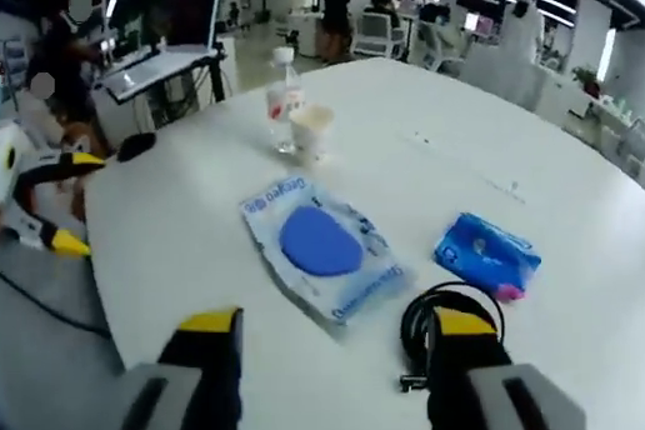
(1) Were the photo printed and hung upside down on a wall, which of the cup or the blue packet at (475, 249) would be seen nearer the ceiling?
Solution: The blue packet
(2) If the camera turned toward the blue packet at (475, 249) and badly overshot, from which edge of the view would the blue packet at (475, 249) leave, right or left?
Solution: Left
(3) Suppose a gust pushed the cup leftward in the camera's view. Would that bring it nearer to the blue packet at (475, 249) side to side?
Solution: No
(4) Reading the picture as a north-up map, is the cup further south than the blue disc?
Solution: No
